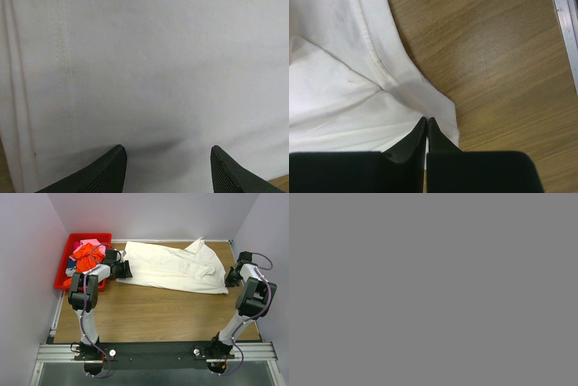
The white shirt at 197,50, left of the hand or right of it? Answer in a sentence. For the white shirt at 197,50, it's right.
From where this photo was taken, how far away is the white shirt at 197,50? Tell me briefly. 15.6 centimeters.
